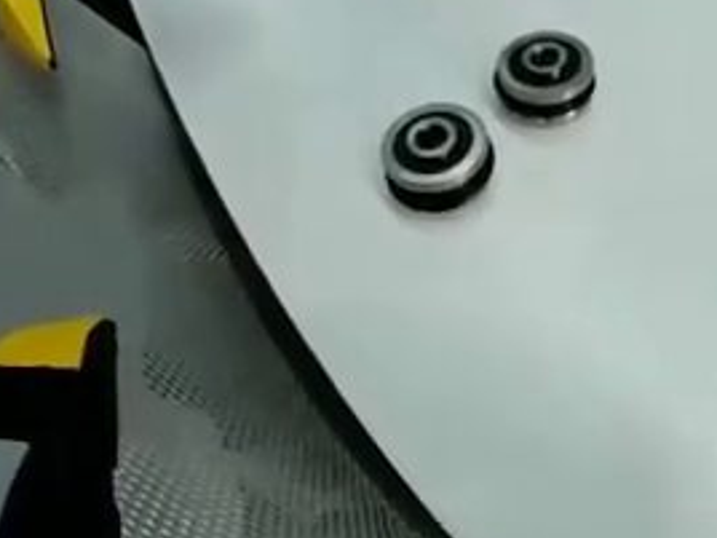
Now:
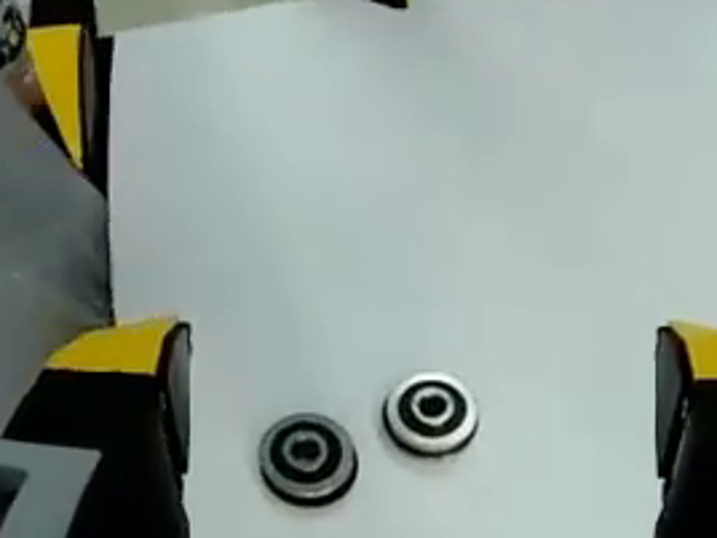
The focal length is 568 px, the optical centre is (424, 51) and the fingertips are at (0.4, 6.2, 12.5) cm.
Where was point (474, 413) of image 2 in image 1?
[590, 64]
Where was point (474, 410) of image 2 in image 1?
[589, 62]
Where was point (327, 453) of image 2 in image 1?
[456, 136]
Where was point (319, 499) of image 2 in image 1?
[451, 193]
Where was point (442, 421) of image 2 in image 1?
[558, 69]
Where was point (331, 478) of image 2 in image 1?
[463, 163]
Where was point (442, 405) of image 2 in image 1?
[556, 55]
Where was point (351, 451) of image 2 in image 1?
[480, 128]
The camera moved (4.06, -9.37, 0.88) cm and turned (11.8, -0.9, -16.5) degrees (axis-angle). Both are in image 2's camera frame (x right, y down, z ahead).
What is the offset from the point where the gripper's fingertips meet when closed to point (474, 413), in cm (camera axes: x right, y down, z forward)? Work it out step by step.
In image 1: (590, 64)
Lens distortion: too large to triangulate
Estimated depth ≈ 22.0 cm
Right of the camera ≈ 2.3 cm
Down from the camera ≈ 16.4 cm
From the fingertips = (right, down, depth) - fingertips = (2.3, 16.4, 22.0) - (0.4, 6.2, 12.5) = (1.9, 10.2, 9.5) cm
Is that point where the fingertips would close? no
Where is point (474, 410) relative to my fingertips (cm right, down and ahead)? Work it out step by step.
In image 1: (589, 62)
Lens distortion: too large to triangulate
Estimated depth ≈ 22.1 cm
Right of the camera ≈ 2.3 cm
Down from the camera ≈ 16.4 cm
From the fingertips = (right, down, depth) - fingertips = (2.3, 16.4, 22.1) - (0.4, 6.2, 12.5) = (1.9, 10.2, 9.6) cm
Is that point where the fingertips would close? no
